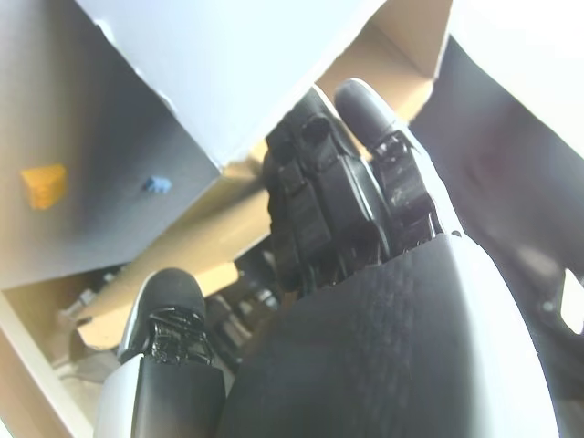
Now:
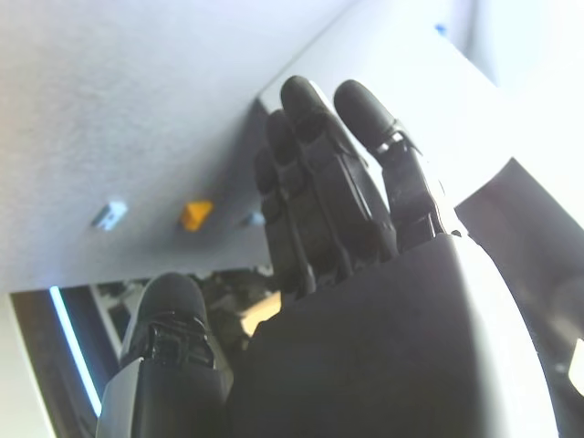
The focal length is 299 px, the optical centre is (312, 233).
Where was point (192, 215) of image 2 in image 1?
[30, 187]
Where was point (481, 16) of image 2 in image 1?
out of view
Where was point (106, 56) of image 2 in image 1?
out of view
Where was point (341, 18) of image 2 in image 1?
out of view
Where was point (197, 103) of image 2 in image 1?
out of view
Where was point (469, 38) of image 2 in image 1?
out of view
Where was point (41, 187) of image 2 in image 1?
out of view
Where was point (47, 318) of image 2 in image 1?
out of view
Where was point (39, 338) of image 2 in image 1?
out of view
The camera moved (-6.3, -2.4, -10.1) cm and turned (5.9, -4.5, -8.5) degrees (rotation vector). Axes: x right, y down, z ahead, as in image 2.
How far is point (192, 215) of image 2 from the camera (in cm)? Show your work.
Match in image 1: (30, 187)
Lens distortion: small
With the camera's turn undone = (30, 187) rotated by (-5.9, 4.5, 8.5) degrees = (82, 184)
Shift in x = 82 - 192 = -110 px
Pixels from centre = 82 - 312 = -230 px
Depth = (focal length * move right - pixels from centre * move ahead) / shift = (299 * (-6.3) - (-230) * (-10.1)) / (-110) = (-1883.7 - 2323) / (-110) = -4206.7 / (-110) = 38.2 cm
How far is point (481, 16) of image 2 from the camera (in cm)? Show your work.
Match in image 1: out of view, so can't triangulate
Estimated depth ≈ 35.6 cm
